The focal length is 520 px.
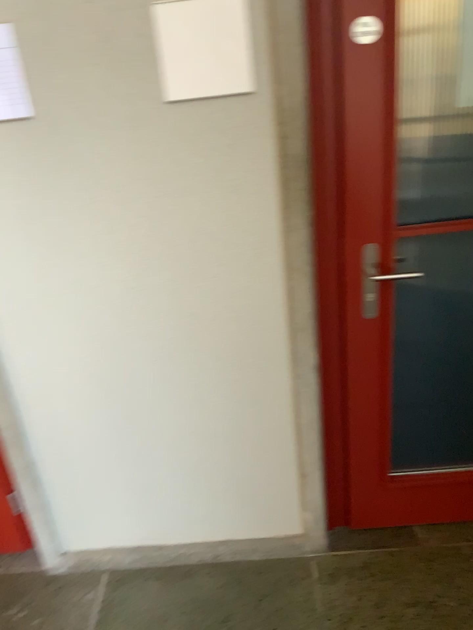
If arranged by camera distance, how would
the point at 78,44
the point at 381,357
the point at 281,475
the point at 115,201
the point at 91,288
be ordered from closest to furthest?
the point at 78,44 < the point at 115,201 < the point at 91,288 < the point at 381,357 < the point at 281,475

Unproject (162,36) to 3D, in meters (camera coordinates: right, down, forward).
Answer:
(-0.17, -0.62, 1.20)

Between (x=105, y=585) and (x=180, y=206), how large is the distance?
4.33ft

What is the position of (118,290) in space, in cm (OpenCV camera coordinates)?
(-32, -5, 145)

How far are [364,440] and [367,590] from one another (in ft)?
1.53

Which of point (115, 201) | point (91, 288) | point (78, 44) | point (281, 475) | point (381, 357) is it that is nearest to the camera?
point (78, 44)

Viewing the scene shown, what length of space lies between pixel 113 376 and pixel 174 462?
0.37 m

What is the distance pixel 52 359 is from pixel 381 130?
43.7 inches

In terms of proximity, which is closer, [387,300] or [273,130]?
[273,130]

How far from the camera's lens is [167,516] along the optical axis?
1.79 m

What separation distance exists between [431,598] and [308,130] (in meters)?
1.46

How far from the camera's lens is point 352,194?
141 cm

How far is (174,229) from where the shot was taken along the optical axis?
138 centimetres

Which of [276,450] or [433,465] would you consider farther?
[433,465]

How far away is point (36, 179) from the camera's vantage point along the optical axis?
1322mm

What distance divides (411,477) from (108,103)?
152 cm

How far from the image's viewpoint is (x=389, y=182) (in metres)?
1.38

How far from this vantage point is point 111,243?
1.39 meters

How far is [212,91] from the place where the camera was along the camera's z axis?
49.0 inches

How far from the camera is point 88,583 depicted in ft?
5.91

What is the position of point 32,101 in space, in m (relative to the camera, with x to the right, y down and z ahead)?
(-0.49, -0.50, 1.25)

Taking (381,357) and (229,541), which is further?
(229,541)

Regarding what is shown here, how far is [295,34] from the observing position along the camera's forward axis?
127cm
